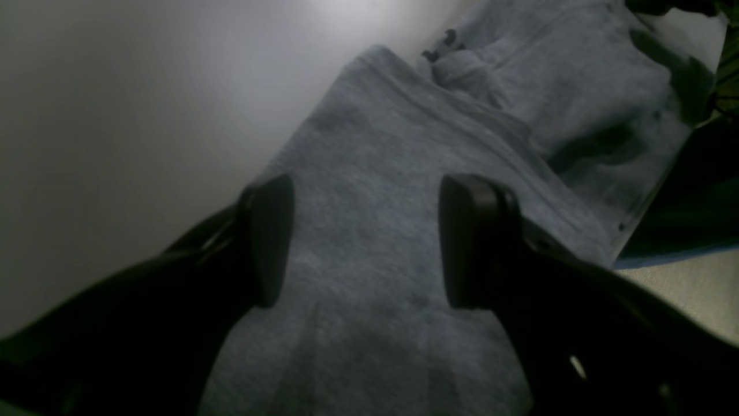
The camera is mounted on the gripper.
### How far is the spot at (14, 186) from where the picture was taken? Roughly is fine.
approximately 15 cm

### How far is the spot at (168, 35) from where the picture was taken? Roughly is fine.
approximately 18 cm

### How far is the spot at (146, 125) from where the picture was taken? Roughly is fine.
approximately 17 cm

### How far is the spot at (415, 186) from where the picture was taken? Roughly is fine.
approximately 19 cm

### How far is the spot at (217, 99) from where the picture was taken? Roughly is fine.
approximately 18 cm

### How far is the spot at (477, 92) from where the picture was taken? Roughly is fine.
approximately 22 cm

